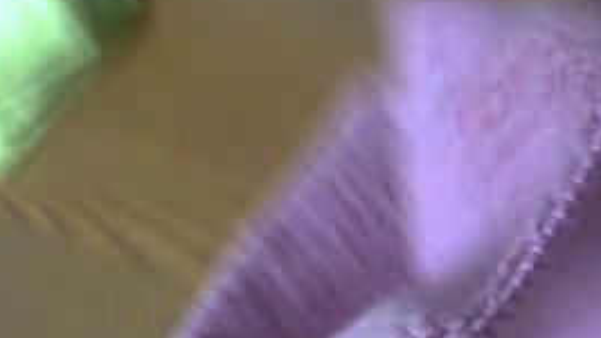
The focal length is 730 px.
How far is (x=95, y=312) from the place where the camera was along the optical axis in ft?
1.396

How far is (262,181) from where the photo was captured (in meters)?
0.358

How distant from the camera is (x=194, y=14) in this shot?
16.81 inches

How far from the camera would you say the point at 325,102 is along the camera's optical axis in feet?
1.122

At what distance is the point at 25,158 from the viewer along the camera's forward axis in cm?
52.0

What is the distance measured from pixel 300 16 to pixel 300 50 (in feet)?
0.061

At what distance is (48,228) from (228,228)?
16.5 centimetres

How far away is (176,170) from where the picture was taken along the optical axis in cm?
40.6

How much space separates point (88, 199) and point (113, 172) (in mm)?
25

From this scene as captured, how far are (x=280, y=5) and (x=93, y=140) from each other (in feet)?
0.522

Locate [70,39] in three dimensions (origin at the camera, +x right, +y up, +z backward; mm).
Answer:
(-130, 75, -442)

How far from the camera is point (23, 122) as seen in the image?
501mm

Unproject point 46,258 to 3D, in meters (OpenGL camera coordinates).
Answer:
(-0.153, -0.055, -0.473)

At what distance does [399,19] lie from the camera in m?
0.323

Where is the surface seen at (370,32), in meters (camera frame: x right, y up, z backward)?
(0.033, 0.062, -0.333)

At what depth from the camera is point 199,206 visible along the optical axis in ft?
1.270

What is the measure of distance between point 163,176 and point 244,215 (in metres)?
0.072
